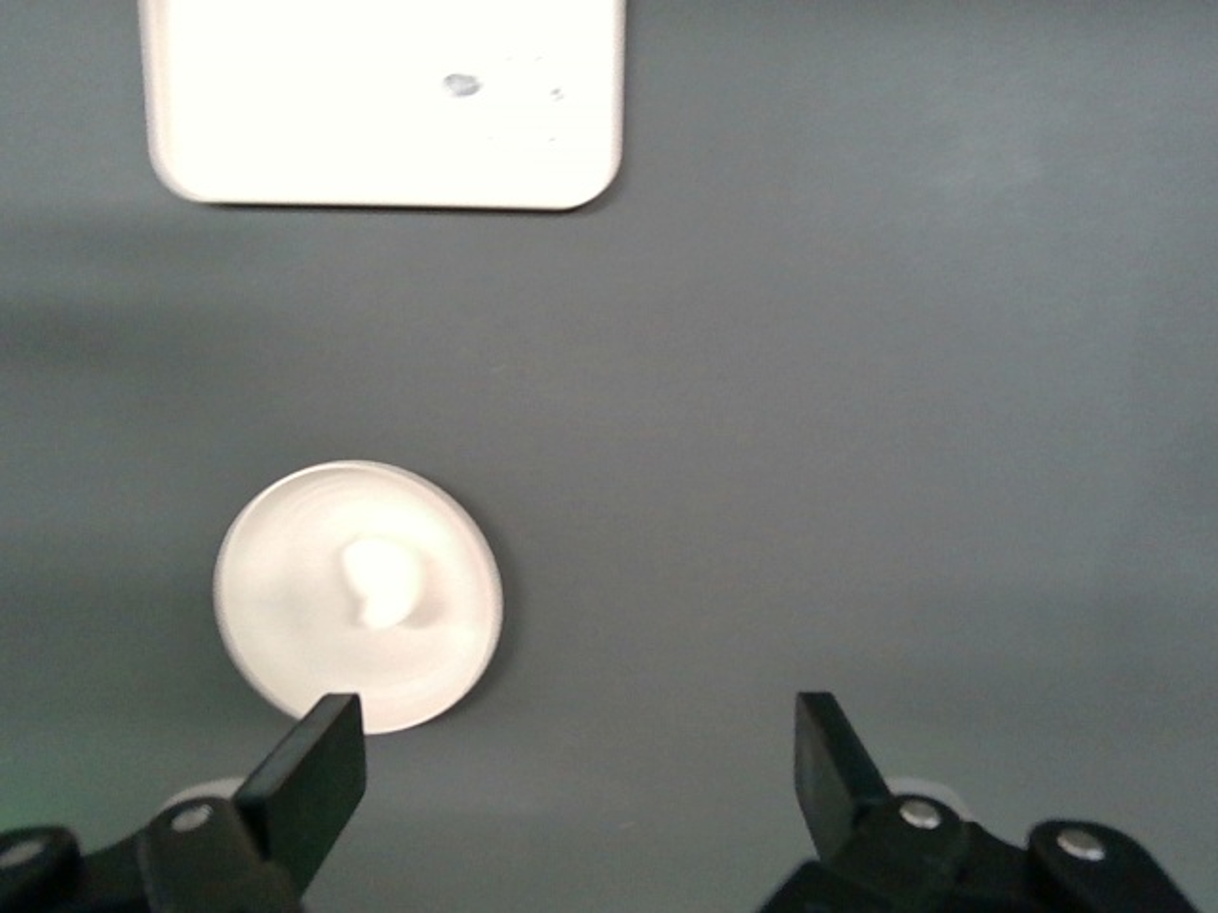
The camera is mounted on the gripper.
- After exchanging the two side halves of this picture, would the left half contain the bun?
= no
- Moving sideways at a steady speed, the plate at (267, 571) would exit the picture quickest by heading which way, right or left?
= left
